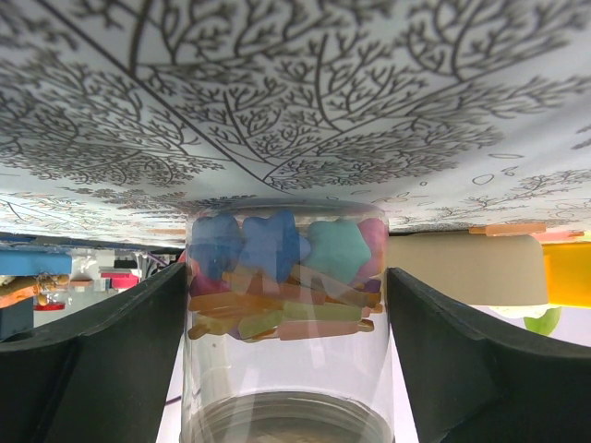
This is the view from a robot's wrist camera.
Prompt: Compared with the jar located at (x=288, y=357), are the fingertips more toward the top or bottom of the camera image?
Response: top

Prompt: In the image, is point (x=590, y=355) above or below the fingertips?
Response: below

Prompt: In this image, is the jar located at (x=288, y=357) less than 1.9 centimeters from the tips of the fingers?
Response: no

